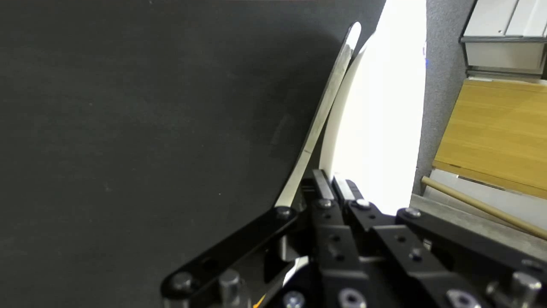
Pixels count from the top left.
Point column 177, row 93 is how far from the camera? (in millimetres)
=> 145 millimetres.
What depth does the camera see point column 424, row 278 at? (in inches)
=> 3.0 inches.
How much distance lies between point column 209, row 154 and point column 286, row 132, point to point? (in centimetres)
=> 6.8 centimetres.
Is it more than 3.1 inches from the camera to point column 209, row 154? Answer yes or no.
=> Yes.
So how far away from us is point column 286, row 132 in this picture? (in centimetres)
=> 21.5 centimetres.
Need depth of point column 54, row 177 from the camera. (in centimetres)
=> 11.9 centimetres.
